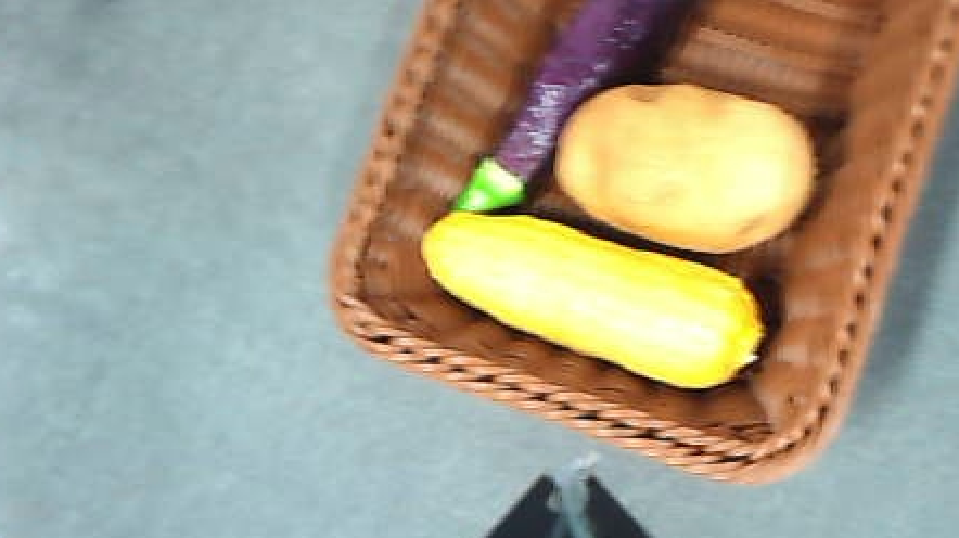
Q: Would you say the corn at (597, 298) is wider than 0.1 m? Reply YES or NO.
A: NO
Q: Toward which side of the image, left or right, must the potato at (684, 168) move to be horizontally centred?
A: Left
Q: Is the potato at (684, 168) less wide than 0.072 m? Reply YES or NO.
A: YES
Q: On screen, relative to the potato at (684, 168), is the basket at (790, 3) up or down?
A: Up
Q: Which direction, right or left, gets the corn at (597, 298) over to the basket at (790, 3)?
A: Right
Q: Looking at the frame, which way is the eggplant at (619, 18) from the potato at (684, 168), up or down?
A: Up
